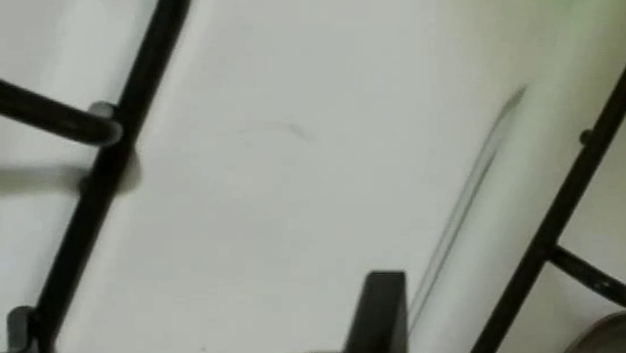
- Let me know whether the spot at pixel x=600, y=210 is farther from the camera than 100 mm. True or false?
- True.
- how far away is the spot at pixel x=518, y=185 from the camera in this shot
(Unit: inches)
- That's 10.1 in.
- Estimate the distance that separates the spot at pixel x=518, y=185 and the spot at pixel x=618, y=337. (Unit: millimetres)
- Estimated: 73 mm.
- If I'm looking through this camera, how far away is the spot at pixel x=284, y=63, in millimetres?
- Estimated at 229 mm.
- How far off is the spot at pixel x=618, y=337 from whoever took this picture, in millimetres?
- Depth: 280 mm.
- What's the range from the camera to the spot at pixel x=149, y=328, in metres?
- Its depth is about 0.238 m.
